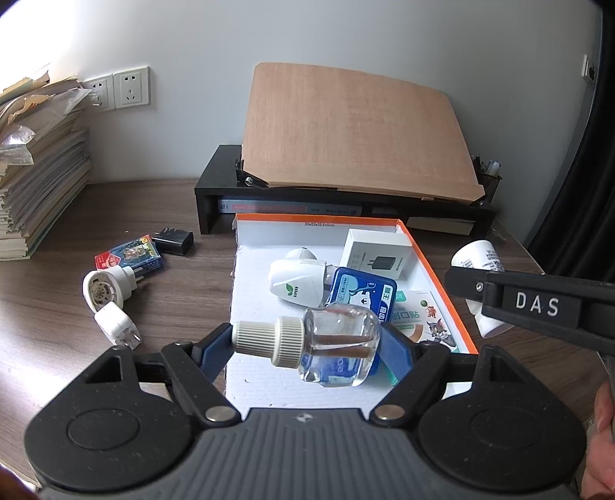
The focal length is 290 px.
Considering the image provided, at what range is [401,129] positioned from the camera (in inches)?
16.70

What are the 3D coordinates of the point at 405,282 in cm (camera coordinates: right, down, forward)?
(13.0, 2.6, 36.0)

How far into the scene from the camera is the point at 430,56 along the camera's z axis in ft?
1.41

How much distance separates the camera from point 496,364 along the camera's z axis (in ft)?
0.25

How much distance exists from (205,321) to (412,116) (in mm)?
460

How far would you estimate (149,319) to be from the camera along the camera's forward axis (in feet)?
0.91

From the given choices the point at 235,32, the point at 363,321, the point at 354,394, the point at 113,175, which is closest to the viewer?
the point at 363,321

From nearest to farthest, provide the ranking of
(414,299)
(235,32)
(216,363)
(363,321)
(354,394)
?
(216,363), (363,321), (354,394), (414,299), (235,32)

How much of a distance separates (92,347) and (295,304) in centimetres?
23.7

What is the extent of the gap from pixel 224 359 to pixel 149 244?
0.29m

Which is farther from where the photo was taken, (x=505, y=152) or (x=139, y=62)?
(x=505, y=152)

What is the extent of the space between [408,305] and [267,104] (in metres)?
0.36

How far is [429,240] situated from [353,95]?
0.920 feet

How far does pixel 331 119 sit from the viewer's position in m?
0.41

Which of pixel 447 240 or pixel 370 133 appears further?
pixel 447 240

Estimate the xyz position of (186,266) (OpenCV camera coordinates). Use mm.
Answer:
(-155, 6, 349)

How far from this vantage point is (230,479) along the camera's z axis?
3.9 centimetres

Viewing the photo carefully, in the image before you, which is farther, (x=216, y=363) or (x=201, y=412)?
(x=216, y=363)

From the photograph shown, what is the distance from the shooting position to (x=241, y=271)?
13.79 inches

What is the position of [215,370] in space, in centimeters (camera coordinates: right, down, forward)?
(-3.8, 4.5, 10.8)

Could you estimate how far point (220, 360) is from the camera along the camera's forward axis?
0.379 feet

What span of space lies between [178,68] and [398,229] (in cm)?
49.5

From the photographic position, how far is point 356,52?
0.43 metres
